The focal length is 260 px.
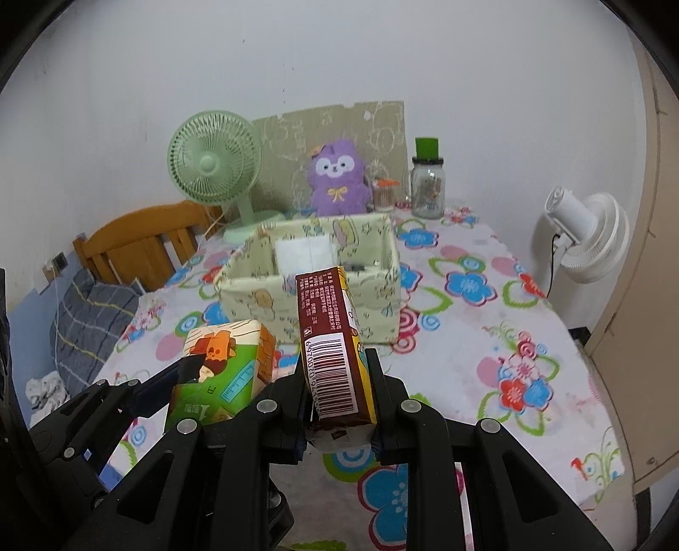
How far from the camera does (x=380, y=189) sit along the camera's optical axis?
1.942 feet

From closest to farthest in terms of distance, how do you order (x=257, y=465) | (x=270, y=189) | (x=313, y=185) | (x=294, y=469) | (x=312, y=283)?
1. (x=257, y=465)
2. (x=312, y=283)
3. (x=294, y=469)
4. (x=313, y=185)
5. (x=270, y=189)

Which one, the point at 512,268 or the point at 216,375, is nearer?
the point at 216,375

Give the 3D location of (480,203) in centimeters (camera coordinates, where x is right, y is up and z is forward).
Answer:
(42.2, 25.6, 65.9)

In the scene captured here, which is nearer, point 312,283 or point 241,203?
point 312,283

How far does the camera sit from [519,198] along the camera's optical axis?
62.6cm

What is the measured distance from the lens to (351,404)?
7.4cm

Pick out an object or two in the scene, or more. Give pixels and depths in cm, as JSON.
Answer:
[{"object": "fabric bin", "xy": [368, 305], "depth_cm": 25.6}, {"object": "brown tissue pack", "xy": [335, 352], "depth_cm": 8.7}]

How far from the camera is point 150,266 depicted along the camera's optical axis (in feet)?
2.806

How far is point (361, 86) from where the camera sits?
20.03 inches

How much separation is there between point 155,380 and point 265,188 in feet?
2.241

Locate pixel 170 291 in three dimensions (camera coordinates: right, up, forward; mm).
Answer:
(-345, -3, 462)

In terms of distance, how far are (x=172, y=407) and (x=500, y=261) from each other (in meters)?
0.486

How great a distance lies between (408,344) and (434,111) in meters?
0.601

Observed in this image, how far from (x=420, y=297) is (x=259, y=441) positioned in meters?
0.321

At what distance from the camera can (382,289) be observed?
24.2cm

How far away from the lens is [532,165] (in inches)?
21.80

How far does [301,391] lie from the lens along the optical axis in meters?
0.087
